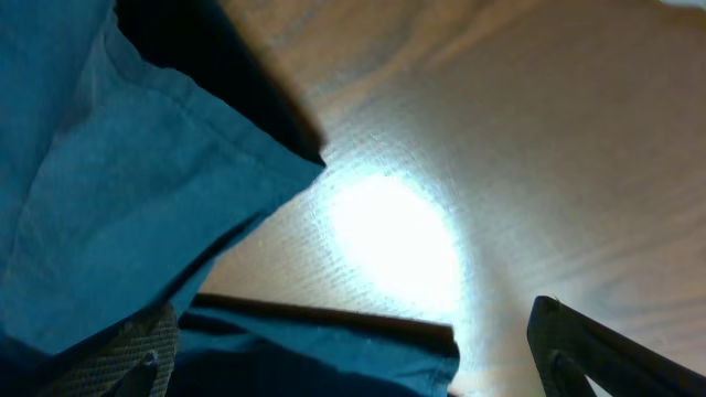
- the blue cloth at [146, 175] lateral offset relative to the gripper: 11 cm left
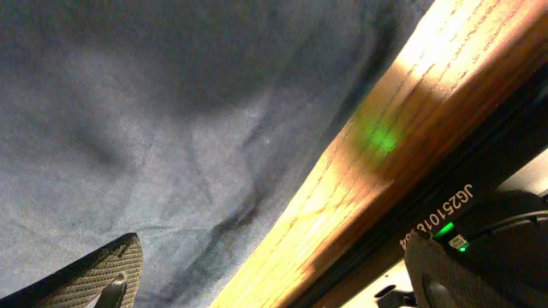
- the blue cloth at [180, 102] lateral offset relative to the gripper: 4 cm left
